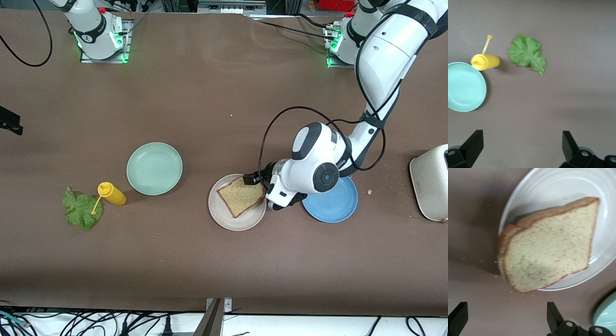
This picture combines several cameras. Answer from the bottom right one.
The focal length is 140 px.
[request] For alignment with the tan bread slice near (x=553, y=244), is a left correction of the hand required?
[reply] no
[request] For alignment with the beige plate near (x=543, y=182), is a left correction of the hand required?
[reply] no
